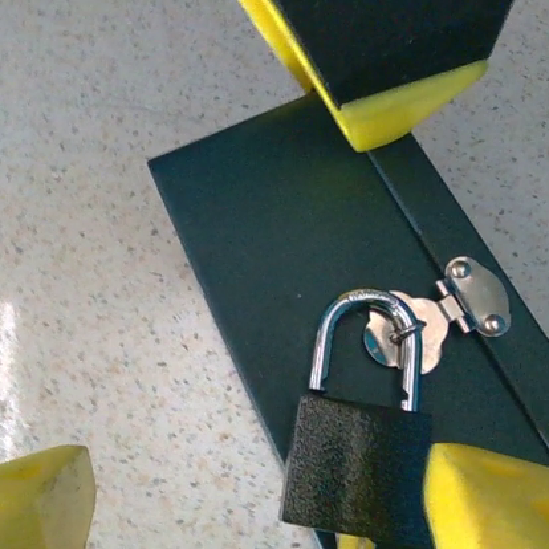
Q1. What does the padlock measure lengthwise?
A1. About 5.7 cm

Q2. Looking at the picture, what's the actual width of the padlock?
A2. About 3.0 cm

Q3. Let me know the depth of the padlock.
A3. About 11.6 cm

